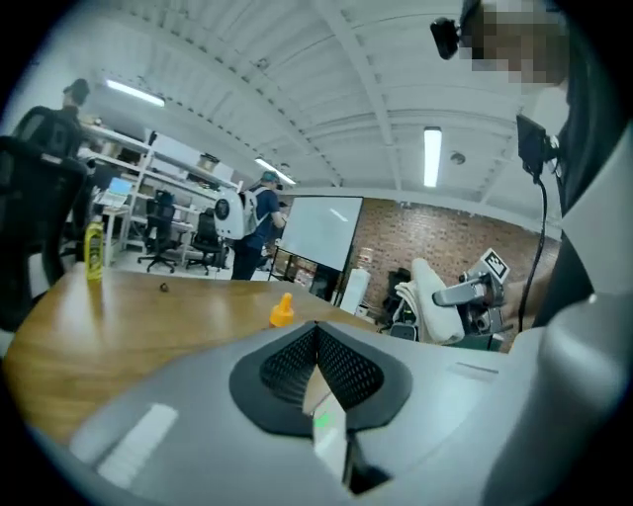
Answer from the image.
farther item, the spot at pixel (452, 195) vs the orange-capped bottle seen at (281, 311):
the spot at pixel (452, 195)
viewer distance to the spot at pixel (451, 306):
0.19 m
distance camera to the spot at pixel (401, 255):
2.84 m
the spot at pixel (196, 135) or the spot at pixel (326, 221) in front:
the spot at pixel (326, 221)
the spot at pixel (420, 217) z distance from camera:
2.77 m
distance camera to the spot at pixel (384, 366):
0.06 m
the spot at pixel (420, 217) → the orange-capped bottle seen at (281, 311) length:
3.52 m
